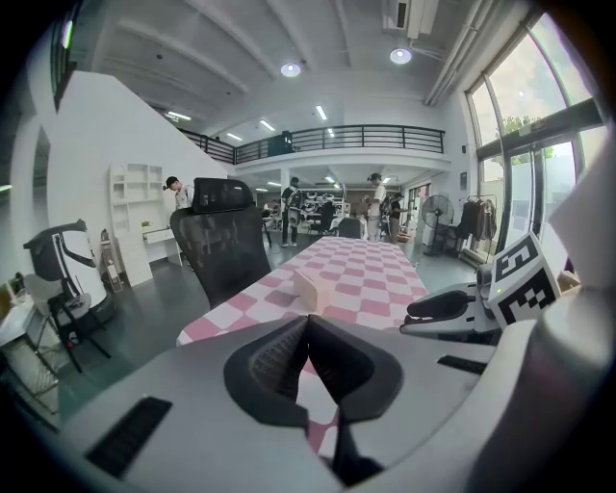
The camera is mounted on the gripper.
The distance from the camera to the point at (389, 157) exceeds that to the point at (204, 286) by 3.67m.
The depth of the point at (261, 119) is 6.34m.
Out of the point at (431, 193) and the point at (408, 196), closest to the camera is the point at (431, 193).
The distance between the lens and the point at (332, 227) is 3.16m.
